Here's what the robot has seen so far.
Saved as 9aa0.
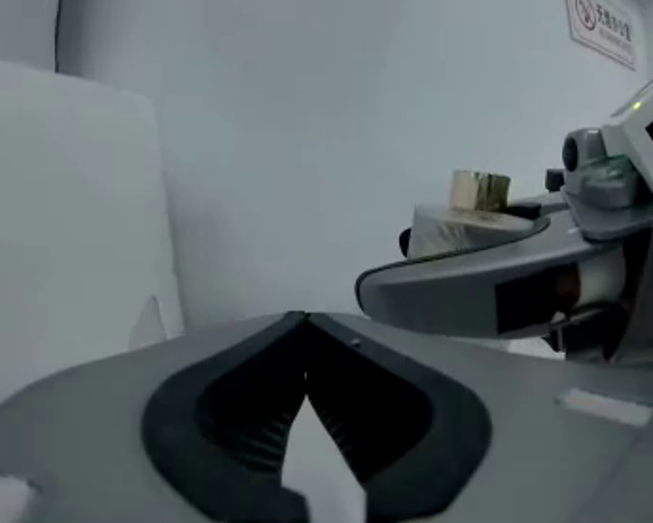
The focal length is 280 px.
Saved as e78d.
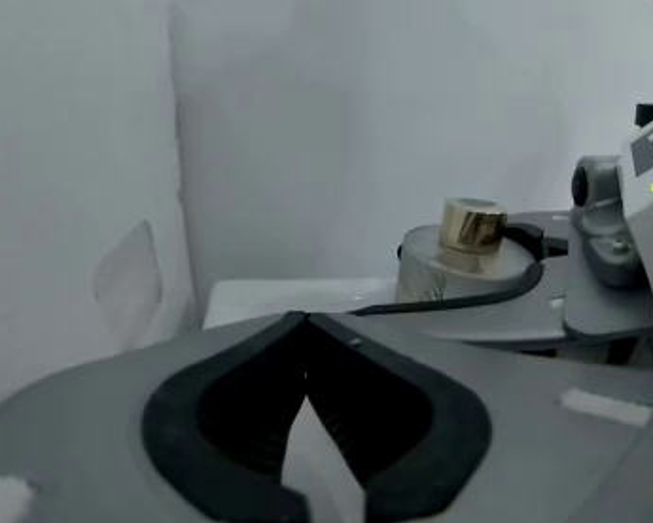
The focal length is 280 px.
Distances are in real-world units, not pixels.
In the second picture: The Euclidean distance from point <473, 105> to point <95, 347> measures 28.4cm.
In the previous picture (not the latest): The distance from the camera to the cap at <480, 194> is 13.0cm.
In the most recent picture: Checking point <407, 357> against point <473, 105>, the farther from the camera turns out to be point <473, 105>.
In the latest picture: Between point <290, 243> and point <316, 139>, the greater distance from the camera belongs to point <290, 243>.
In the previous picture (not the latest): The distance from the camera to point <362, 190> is 27.6cm.
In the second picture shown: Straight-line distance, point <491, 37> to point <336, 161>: 17.0cm.
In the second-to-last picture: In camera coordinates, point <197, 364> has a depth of 7.2cm.
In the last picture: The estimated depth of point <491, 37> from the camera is 17.0cm.
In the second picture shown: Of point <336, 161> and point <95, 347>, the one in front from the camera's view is point <95, 347>.
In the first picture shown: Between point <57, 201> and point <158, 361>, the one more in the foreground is point <158, 361>.
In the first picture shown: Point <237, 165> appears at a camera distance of 23.4cm.
